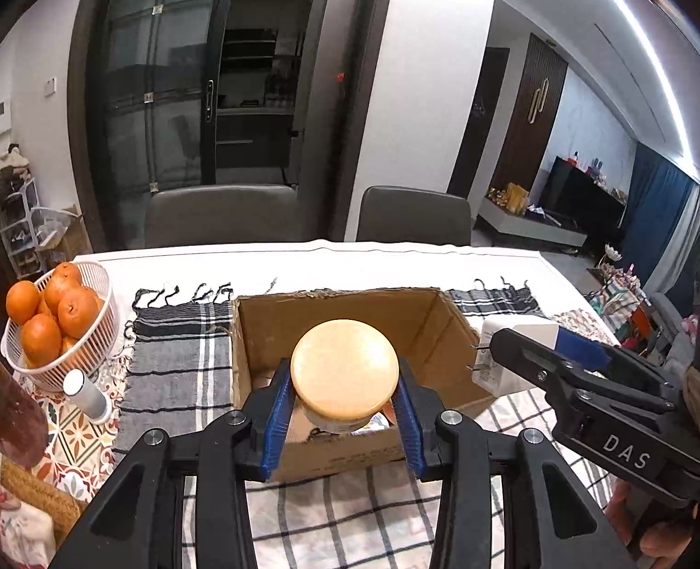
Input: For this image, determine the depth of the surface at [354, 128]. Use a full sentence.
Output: The camera sees the surface at [354, 128] at a depth of 122.1 cm.
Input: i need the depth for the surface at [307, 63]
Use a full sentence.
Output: The camera is separated from the surface at [307, 63] by 114.0 cm.
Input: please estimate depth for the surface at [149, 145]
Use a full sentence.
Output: The distance from the camera to the surface at [149, 145] is 104.5 cm.
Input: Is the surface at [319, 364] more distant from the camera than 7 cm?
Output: yes
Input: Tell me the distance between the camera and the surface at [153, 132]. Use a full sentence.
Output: The camera is separated from the surface at [153, 132] by 101.1 cm.
